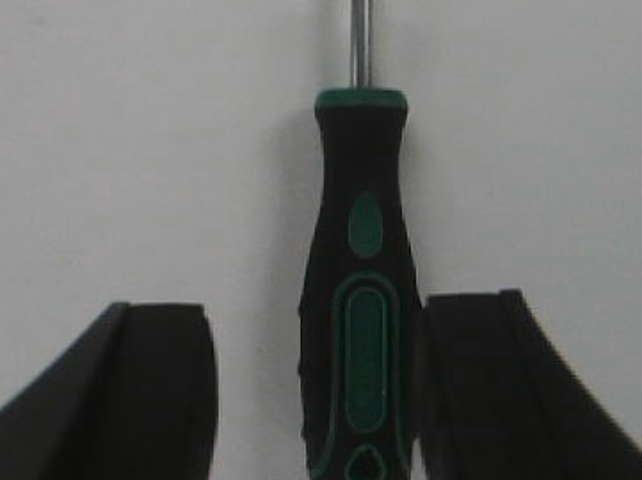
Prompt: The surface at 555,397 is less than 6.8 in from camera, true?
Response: yep

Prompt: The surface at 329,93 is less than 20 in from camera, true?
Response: yep

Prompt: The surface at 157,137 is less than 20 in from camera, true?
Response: yep

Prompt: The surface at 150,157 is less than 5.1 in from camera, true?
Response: nope

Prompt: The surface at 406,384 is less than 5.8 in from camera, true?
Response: nope

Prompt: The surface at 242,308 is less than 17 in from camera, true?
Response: yep

